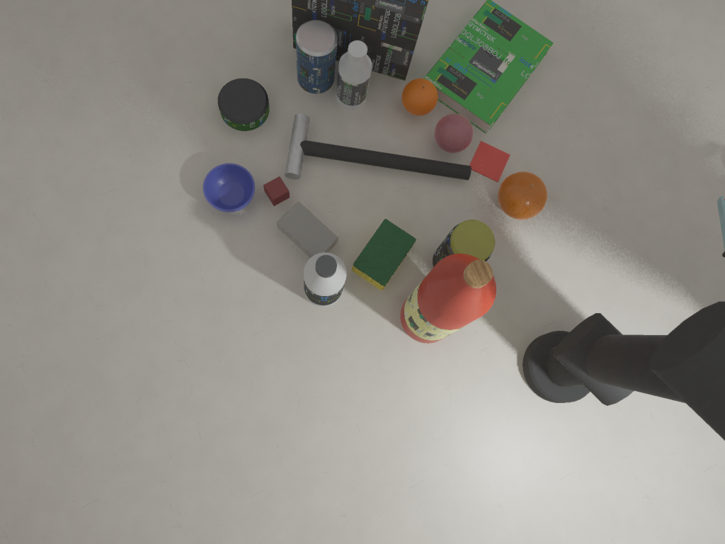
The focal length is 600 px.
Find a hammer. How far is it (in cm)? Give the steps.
Position in the image: (361, 156)
Edge pixels: (289, 145), (469, 176)
Apparent span = √((469 - 289)² + (176 - 145)²) = 183 px
Physical span ≈ 31.1 cm
Distance from the camera = focal length · physical span / apparent span = 600 · 31.1 / 183 = 102.0 cm
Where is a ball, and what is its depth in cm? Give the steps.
Position in the image: (453, 133)
Edge pixels: (453, 113), (453, 152)
Apparent span = 152 - 113 = 39 px
Physical span ≈ 6.4 cm
Distance from the camera = focal length · physical span / apparent span = 600 · 6.4 / 39 = 98.5 cm
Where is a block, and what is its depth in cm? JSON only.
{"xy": [276, 190], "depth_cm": 97.6}
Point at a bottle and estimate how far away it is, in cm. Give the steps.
Position in the image: (324, 279)
Edge pixels: (304, 279), (345, 279)
Apparent span = 345 - 304 = 41 px
Physical span ≈ 5.9 cm
Distance from the camera = focal length · physical span / apparent span = 600 · 5.9 / 41 = 86.3 cm
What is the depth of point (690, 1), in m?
1.180
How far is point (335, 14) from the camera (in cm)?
95.6
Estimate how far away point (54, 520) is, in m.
0.860
